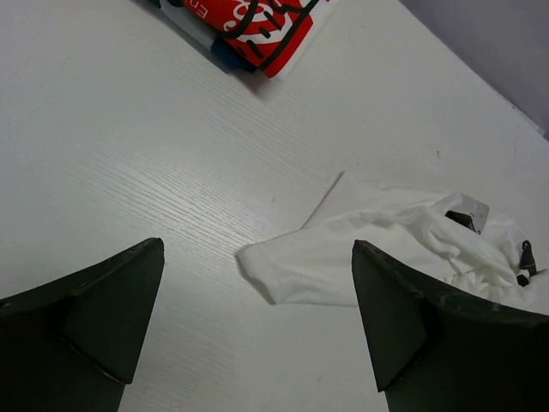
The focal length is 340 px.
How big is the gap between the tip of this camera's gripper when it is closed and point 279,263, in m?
0.186

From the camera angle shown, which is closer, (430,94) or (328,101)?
(328,101)

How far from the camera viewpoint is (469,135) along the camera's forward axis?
49.0cm

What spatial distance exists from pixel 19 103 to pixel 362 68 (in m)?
0.371

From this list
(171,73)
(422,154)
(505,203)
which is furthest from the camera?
(505,203)

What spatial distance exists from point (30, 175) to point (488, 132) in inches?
23.12

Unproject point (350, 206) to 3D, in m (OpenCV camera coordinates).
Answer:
(0.092, -0.003, 0.376)

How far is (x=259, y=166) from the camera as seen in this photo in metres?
0.351

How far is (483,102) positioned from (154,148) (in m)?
0.494

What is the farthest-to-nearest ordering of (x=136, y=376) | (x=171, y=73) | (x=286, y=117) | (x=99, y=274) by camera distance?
(x=286, y=117) → (x=171, y=73) → (x=136, y=376) → (x=99, y=274)

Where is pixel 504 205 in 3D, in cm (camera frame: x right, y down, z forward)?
(35.4, -0.6, 49.8)

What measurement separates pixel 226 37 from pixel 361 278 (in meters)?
0.274

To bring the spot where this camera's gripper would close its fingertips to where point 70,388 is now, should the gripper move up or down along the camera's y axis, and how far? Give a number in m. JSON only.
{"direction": "down", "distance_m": 0.028}

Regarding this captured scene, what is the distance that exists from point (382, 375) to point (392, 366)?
0.012 meters

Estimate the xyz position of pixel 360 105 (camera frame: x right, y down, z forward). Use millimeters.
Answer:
(115, -129, 416)

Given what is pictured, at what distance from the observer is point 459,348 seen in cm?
6.4

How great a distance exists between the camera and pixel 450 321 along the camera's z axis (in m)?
0.067

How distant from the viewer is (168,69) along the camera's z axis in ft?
1.077

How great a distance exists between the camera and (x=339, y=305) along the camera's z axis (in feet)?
1.183

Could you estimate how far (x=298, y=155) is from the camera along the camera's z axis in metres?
0.371

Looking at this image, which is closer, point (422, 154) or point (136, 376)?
point (136, 376)

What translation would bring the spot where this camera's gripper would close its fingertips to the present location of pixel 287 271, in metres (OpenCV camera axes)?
(0.025, 0.045, 0.182)

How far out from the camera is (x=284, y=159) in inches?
14.34

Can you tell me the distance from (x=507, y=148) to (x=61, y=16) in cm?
60.7

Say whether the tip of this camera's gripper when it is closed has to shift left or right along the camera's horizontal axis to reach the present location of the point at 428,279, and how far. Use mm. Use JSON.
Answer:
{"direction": "right", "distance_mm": 52}

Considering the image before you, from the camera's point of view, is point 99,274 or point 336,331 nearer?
point 99,274

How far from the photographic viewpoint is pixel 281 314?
0.338 meters
